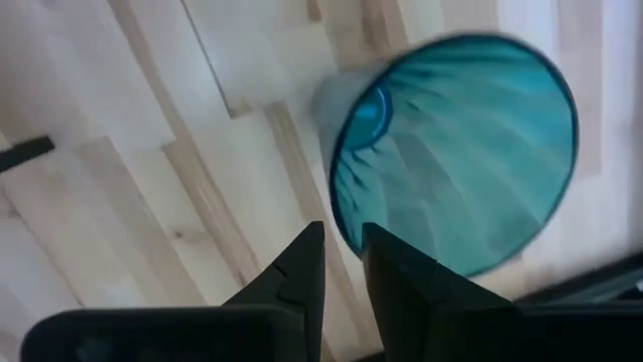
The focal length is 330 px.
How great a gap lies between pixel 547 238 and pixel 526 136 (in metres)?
0.27

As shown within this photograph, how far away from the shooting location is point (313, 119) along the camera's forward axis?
0.844 ft

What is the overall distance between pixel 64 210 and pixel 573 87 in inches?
17.02

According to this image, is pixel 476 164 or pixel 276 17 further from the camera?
pixel 276 17

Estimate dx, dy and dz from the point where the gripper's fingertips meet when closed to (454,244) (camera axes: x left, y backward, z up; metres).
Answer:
(-0.048, -0.034, -0.010)

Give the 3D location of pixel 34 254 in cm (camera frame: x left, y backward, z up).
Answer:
(22.9, -26.0, -6.1)

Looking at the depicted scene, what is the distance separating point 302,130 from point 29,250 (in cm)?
23.8

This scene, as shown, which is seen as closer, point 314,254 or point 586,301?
point 314,254

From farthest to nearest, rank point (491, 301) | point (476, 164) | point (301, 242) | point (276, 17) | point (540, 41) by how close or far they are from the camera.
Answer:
1. point (540, 41)
2. point (276, 17)
3. point (476, 164)
4. point (301, 242)
5. point (491, 301)

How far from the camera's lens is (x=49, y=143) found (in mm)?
234

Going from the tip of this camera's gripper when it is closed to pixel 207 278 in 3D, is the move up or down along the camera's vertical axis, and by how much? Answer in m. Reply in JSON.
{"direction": "down", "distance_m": 0.069}

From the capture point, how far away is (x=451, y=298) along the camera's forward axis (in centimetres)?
6.1

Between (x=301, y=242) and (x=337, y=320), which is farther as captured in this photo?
(x=337, y=320)

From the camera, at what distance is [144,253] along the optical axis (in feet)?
0.90

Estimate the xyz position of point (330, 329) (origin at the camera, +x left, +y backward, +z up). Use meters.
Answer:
(-0.010, -0.330, -0.151)

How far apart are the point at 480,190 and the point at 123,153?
0.24 metres

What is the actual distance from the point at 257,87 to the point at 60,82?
13.4cm

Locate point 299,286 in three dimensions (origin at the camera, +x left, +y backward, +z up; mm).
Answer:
(4, -64, -21)

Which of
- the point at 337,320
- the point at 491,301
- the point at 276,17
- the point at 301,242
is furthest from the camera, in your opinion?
the point at 337,320

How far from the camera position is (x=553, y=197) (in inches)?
4.81

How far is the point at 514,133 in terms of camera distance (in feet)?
0.44

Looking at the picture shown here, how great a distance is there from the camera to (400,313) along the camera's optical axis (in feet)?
0.25

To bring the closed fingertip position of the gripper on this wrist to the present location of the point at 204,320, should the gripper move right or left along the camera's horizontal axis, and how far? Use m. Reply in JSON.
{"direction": "left", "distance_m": 0.023}

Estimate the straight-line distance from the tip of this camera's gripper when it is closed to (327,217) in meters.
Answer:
0.18

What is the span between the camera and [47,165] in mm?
239

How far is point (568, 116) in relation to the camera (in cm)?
11.1

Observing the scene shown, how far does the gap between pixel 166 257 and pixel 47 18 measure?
0.19m
